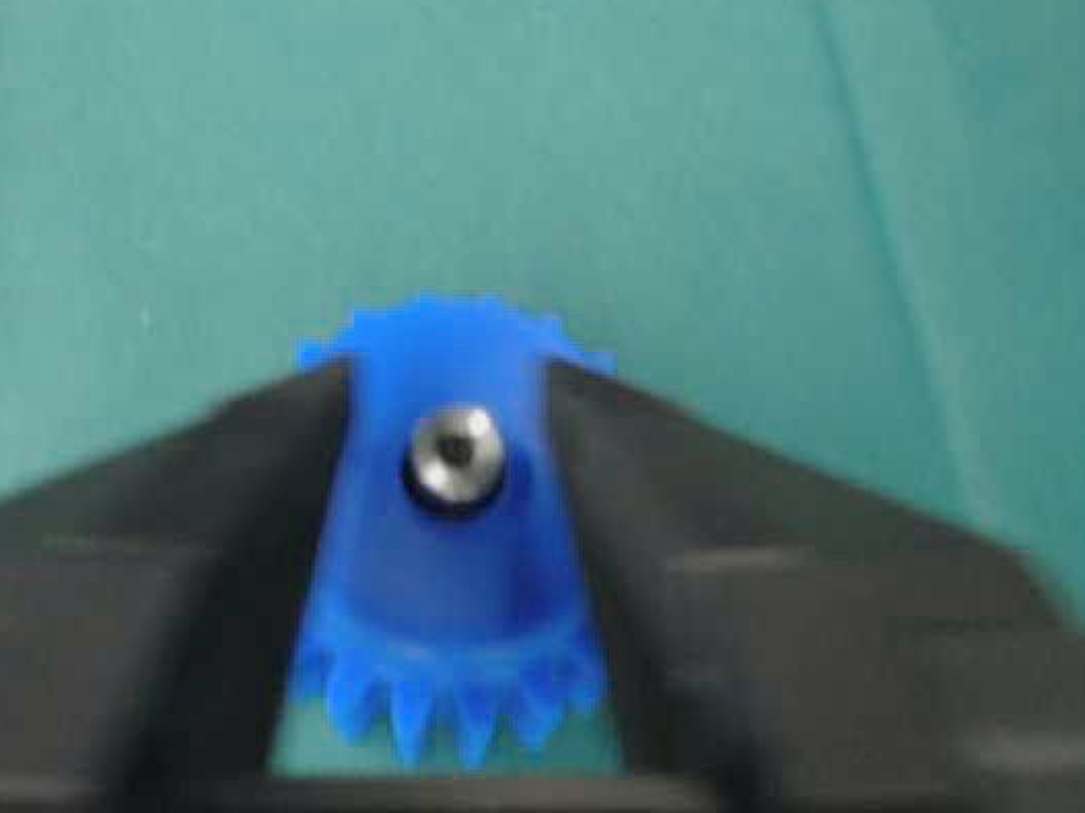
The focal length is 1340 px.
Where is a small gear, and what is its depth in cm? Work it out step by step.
Location: (445, 616)
Endpoints: (446, 720), (457, 299)
Span in pixels = √((457 − 446)² + (720 − 299)²) = 421 px
Physical span ≈ 5.7 cm
Depth = focal length × physical span / span in pixels = 1340 × 5.7 / 421 = 18.1 cm
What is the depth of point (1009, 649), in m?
0.08
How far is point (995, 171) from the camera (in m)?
0.24
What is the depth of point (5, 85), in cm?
24.9
